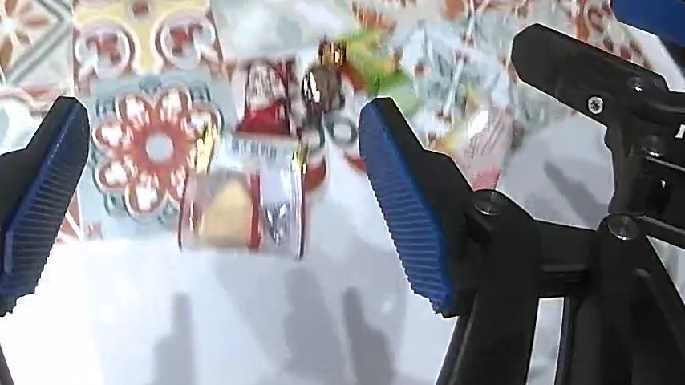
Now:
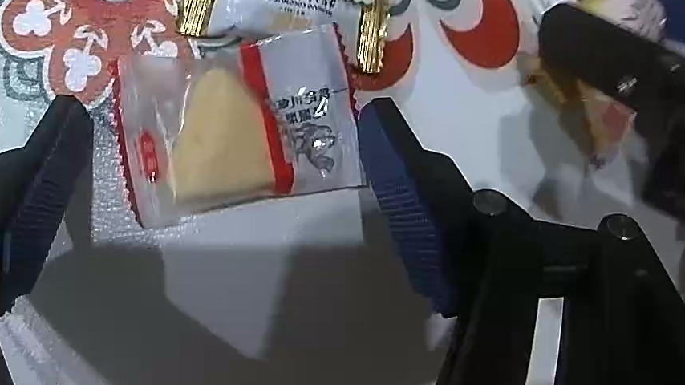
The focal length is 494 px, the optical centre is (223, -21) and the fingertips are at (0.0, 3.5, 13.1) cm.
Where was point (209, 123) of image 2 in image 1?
[225, 204]
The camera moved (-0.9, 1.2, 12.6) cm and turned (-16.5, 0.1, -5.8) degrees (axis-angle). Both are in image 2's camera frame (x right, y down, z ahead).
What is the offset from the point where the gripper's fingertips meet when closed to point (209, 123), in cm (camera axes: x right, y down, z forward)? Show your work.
Match in image 1: (225, 204)
Lens distortion: too large to triangulate
Depth ~ 11.6 cm
Right of the camera = (x - centre x) * depth / focal length = (209 - 223) * 11.6 / 494 = -0.3 cm
Down from the camera = (y - centre y) * depth / focal length = (123 - (-21)) * 11.6 / 494 = 3.4 cm
Offset = (right, down, depth) - fingertips = (-0.3, 3.4, 11.6) - (0.0, 3.5, 13.1) = (-0.3, -0.1, -1.5) cm
Would the fingertips close on that exact spot? yes
